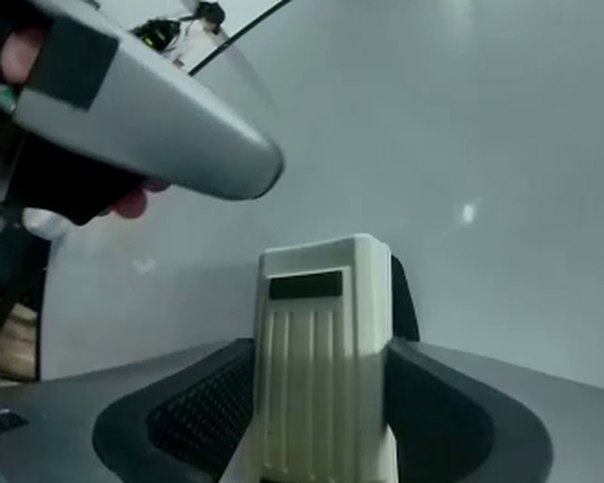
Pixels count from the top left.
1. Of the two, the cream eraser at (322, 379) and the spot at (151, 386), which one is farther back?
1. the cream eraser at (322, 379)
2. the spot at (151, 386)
1
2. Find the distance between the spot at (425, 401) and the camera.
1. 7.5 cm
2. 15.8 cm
1
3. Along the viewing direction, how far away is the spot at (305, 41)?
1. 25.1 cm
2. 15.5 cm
1
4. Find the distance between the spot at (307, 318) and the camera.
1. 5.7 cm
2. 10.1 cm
2
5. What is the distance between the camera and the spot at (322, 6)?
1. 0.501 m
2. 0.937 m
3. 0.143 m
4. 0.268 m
4
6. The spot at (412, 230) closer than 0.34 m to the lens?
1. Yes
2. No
1
